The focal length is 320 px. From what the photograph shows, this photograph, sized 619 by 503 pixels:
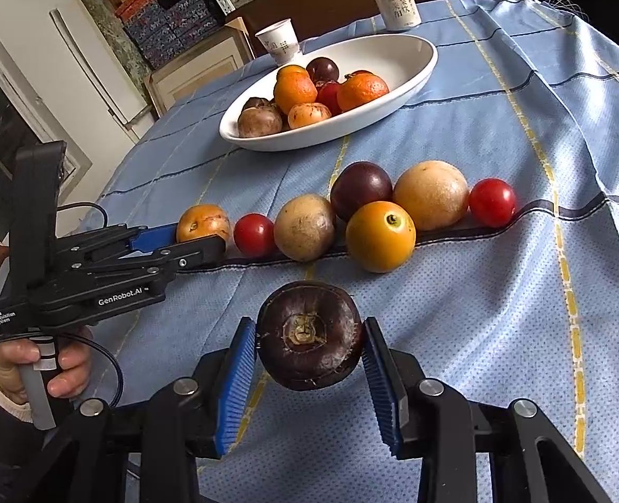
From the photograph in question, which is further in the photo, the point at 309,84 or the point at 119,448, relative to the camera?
the point at 309,84

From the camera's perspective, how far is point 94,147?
1.25 m

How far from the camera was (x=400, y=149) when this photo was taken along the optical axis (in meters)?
0.24

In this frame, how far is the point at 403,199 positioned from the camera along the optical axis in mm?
175

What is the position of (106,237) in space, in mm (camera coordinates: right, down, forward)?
(-161, -10, 221)

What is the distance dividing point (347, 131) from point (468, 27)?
1.118ft

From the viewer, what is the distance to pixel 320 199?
196mm

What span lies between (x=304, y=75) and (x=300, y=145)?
0.08 m

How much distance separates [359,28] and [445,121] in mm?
445

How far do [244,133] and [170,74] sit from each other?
1.47m

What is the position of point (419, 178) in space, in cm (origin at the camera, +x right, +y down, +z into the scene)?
(6.1, -4.0, 17.0)

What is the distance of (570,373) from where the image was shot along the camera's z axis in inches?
3.83

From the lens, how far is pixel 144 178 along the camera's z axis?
1.536ft

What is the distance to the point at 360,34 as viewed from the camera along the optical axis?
511 mm

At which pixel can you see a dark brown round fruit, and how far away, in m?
(310, 336), 0.115 m

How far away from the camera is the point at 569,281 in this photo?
0.12m

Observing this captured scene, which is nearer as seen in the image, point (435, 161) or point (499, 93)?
point (435, 161)

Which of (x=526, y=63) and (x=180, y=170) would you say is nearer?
(x=526, y=63)
